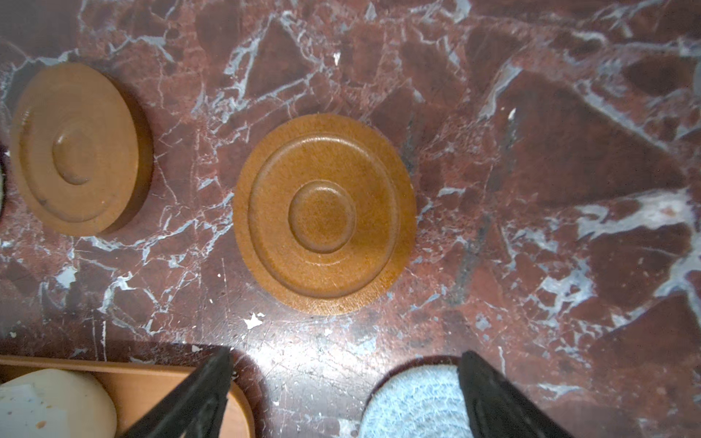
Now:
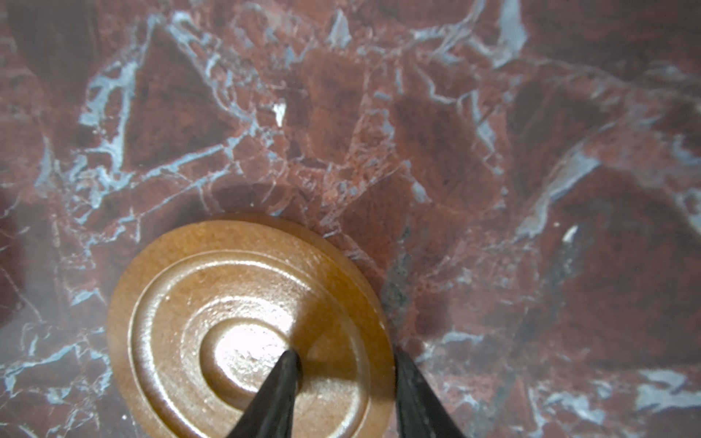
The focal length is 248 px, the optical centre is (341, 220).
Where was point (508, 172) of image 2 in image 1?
[469, 79]
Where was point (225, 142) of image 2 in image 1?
[304, 77]
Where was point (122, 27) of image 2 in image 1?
[255, 21]
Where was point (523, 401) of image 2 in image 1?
[498, 238]
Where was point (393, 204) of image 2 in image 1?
[402, 104]
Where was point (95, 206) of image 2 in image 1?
[224, 121]
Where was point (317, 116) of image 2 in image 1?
[358, 58]
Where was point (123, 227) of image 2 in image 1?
[239, 133]
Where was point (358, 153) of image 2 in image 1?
[381, 76]
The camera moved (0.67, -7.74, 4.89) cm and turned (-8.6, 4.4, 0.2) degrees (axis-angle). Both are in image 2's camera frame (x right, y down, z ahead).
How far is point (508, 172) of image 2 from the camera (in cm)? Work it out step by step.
Same point in image 1: (469, 79)
Lens distortion: small, but non-square pixels can throw off triangulation
Estimated depth ≈ 7.8 cm
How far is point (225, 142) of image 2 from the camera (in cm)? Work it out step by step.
Same point in image 1: (304, 77)
Lens distortion: small, but non-square pixels can throw off triangulation
Estimated depth ≈ 8.5 cm
